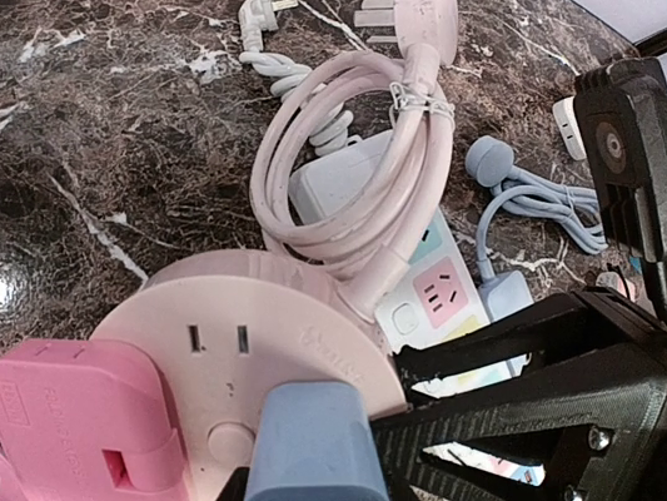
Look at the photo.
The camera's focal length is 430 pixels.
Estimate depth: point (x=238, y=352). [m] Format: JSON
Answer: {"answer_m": 0.105}
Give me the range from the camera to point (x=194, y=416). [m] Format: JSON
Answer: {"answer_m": 0.107}
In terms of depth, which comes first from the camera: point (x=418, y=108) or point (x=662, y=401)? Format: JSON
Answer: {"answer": "point (x=662, y=401)"}
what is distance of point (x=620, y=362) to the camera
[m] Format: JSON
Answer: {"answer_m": 0.093}
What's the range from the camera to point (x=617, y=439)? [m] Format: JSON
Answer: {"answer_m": 0.085}
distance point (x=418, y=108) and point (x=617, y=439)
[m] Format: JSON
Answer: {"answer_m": 0.109}
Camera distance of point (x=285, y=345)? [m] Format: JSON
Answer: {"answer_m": 0.105}
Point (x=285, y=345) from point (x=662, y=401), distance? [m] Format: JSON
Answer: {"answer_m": 0.097}
